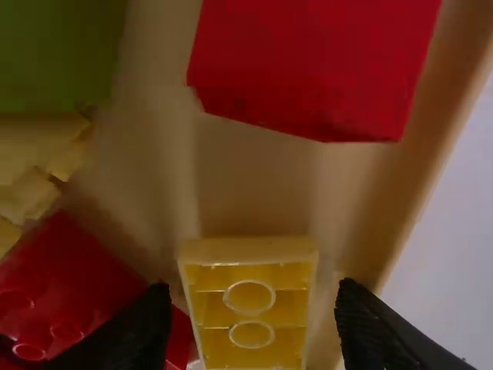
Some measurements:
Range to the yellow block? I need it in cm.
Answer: 9
